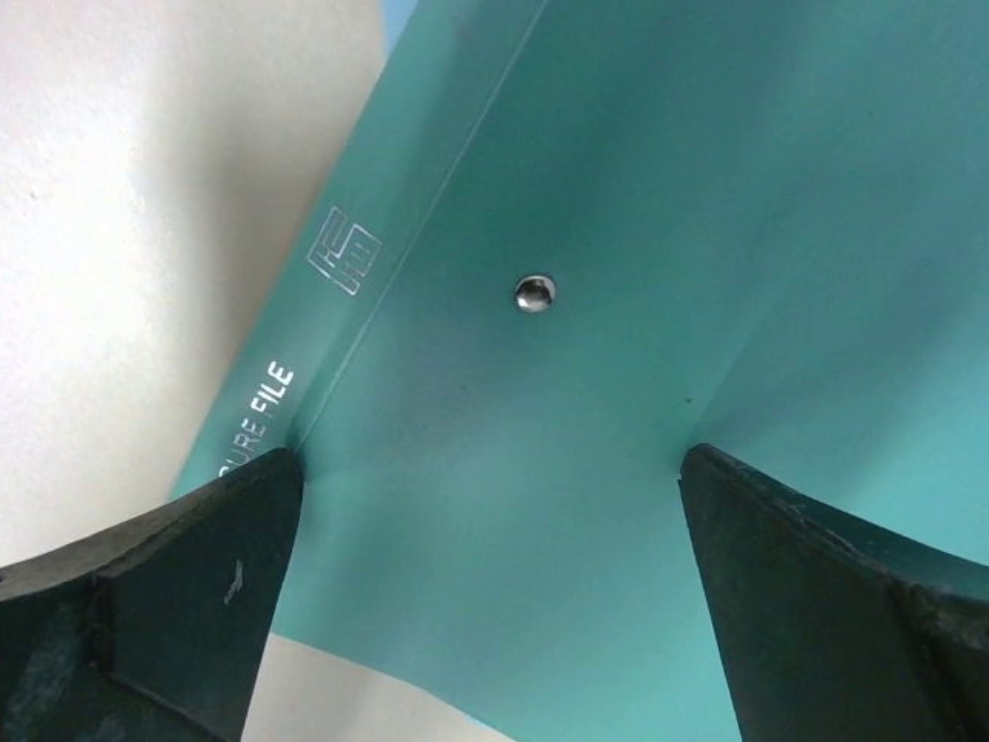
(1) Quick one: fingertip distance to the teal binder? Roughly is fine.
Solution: 0.08m from the fingertips.
